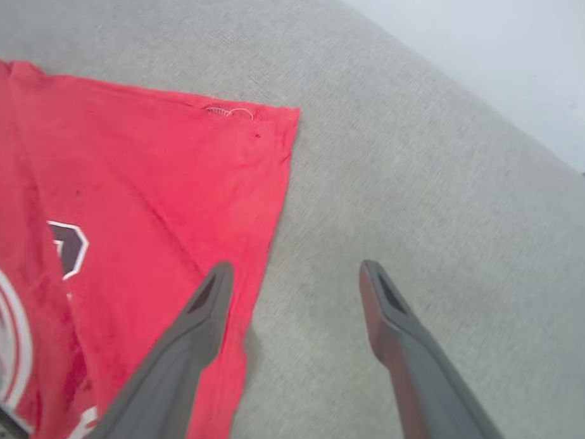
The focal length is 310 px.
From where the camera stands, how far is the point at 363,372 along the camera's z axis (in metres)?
0.252

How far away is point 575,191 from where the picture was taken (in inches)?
11.99

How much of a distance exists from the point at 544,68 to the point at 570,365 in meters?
0.366

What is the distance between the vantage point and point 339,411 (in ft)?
0.809

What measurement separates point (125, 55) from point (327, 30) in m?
0.202

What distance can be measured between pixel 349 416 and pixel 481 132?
0.934 ft

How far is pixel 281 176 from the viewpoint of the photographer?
0.274 metres

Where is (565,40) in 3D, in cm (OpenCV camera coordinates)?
(33.0, -21.7, 36.5)

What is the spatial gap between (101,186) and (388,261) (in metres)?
0.248

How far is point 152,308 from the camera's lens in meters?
0.233

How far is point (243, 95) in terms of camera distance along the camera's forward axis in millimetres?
292

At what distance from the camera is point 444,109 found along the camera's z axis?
1.015ft

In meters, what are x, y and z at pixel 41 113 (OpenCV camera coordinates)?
(-0.222, -0.094, 0.267)

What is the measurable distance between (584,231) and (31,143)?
0.508 m

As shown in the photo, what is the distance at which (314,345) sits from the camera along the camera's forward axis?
25.3 centimetres

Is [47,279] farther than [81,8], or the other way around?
[81,8]

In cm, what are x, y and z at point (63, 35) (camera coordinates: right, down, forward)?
(-22.5, -18.1, 29.4)

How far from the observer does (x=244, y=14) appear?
317 millimetres

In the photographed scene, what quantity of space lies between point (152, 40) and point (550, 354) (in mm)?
465
